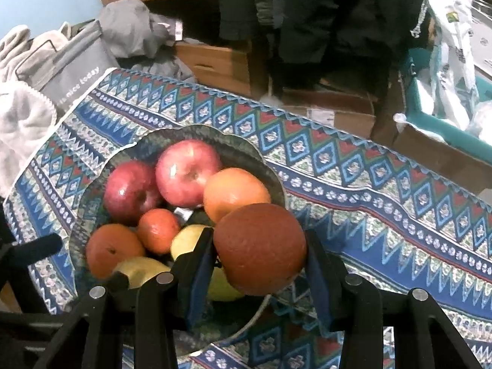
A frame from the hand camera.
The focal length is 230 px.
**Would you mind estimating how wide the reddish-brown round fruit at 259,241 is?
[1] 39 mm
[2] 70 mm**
[1] 39 mm

